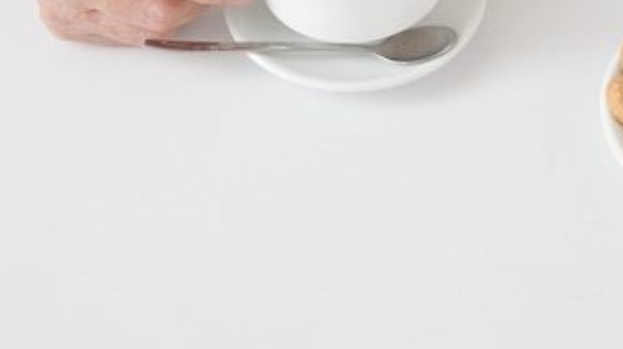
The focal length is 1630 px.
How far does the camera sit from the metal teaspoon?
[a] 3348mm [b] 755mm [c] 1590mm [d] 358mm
[b]
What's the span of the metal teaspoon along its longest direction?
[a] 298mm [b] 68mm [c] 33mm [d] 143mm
[d]
